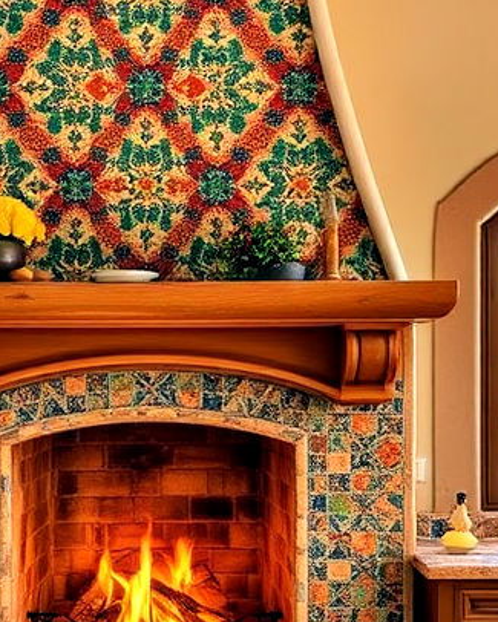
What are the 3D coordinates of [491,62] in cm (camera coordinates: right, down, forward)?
(87, -90, 482)

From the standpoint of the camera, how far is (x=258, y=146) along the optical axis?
4.28 meters

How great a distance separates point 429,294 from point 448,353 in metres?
0.77

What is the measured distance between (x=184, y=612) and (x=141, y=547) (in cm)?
28

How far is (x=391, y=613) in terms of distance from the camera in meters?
4.34

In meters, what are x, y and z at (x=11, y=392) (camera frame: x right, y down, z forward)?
(-0.79, 0.27, 4.27)

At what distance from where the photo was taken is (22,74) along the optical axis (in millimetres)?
4248

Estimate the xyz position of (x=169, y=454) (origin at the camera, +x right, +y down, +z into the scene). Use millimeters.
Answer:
(-305, 548, 4952)

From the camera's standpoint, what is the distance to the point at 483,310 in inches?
193

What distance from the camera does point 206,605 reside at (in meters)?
4.91

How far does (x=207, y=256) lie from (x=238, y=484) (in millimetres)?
1117

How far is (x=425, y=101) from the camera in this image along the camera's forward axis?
4.80 meters

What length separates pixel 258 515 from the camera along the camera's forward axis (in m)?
4.99

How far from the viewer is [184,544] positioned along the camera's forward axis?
4909 millimetres

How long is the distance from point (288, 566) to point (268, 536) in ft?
1.32

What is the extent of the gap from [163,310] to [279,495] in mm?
999

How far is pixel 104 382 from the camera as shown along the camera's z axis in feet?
14.1

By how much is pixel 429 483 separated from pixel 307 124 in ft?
4.62
